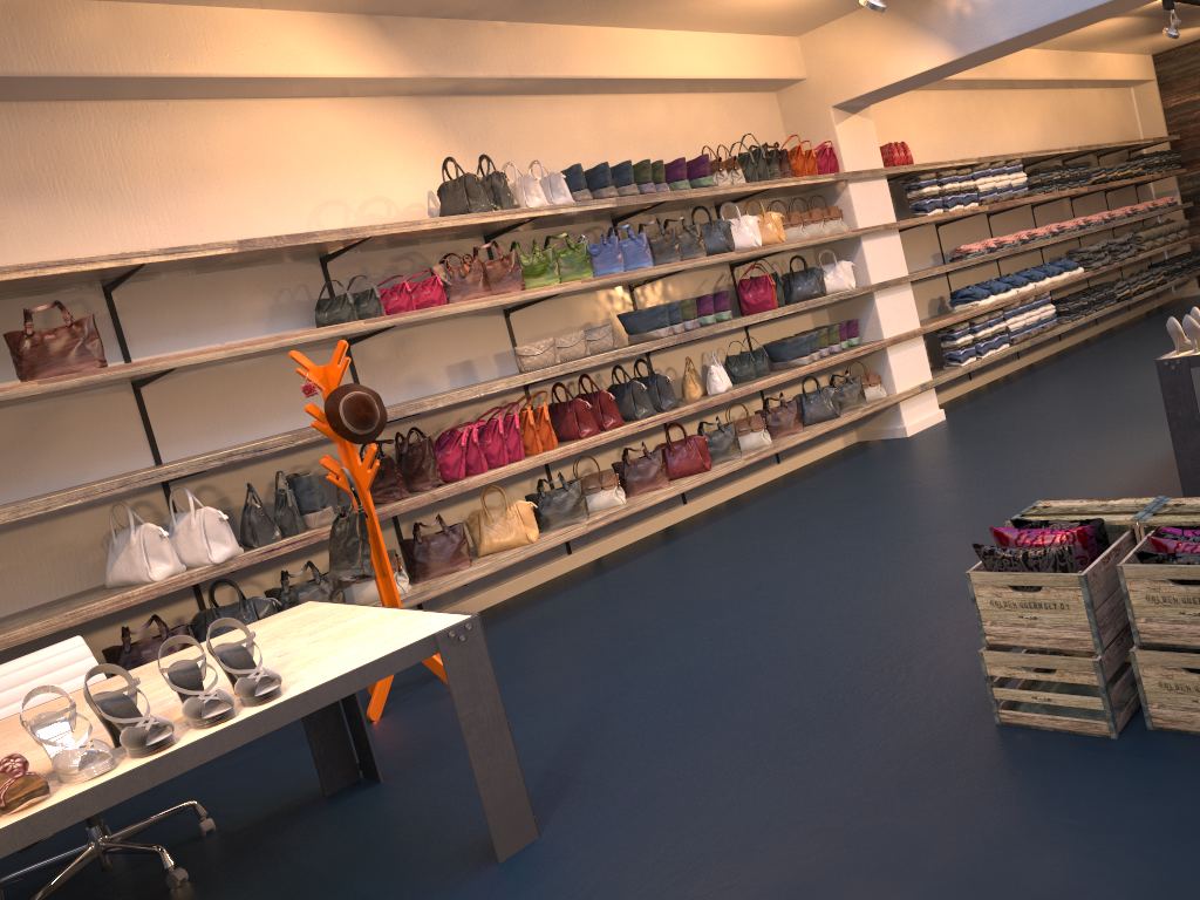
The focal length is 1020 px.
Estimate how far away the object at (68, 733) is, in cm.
251.0
